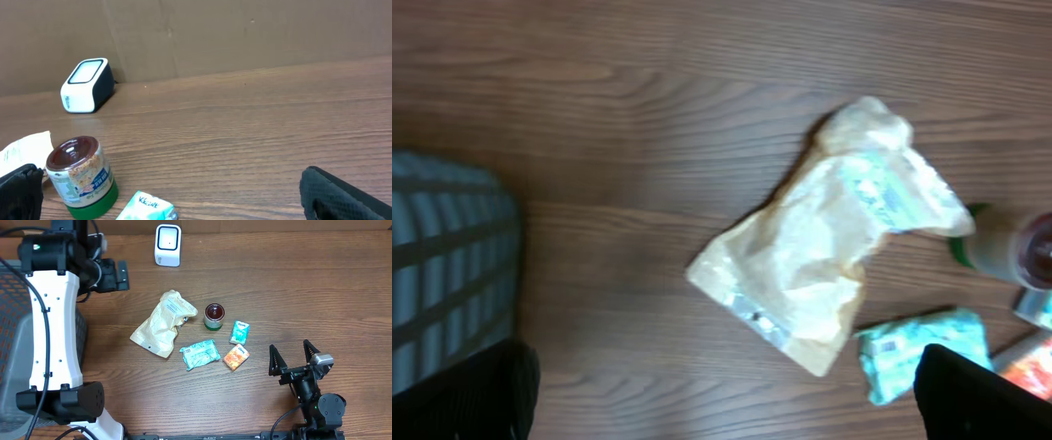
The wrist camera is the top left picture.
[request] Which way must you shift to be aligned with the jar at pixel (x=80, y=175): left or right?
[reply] left
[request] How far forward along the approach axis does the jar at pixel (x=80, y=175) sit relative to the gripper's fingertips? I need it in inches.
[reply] 5.9 in
